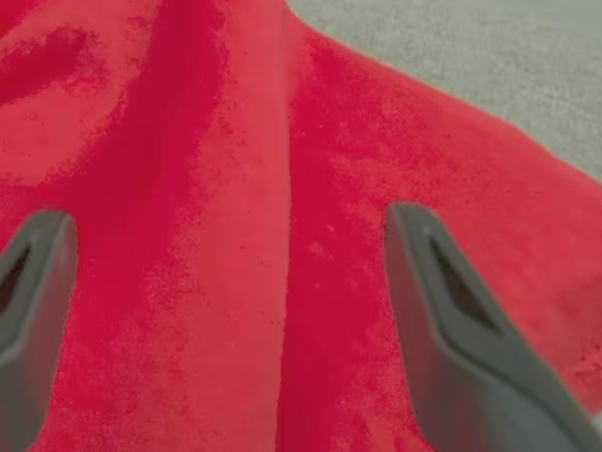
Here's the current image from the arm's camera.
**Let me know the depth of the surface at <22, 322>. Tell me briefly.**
0.083 m or so.

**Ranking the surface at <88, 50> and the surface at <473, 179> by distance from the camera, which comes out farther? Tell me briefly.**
I think the surface at <473, 179>.

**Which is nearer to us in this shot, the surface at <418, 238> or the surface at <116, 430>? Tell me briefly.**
It looks like the surface at <418, 238> is nearer.

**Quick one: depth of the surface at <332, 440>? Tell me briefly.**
It's about 0.161 m away.

